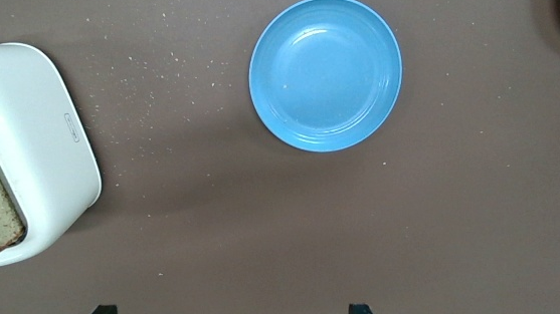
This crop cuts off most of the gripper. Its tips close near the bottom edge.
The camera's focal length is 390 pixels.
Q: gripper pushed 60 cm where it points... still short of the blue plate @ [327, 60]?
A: No
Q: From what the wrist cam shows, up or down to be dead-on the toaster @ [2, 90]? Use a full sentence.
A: In the wrist camera image, pointing straight at the toaster requires the gripper to move up.
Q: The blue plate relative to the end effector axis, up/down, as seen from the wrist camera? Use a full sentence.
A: On the wrist cam picture, the blue plate is away from where the fingers aim, vertically, by 16.9 cm up.
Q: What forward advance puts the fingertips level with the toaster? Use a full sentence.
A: Moving straight along its axis, the tool tip reaches the level of the toaster after 21.9 cm.
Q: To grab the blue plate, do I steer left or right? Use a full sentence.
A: Compared with the jaws, the blue plate is off to the right.
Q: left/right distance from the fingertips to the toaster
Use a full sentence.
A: The TCP must translate sideways to align with the toaster, by 23.9 cm left.
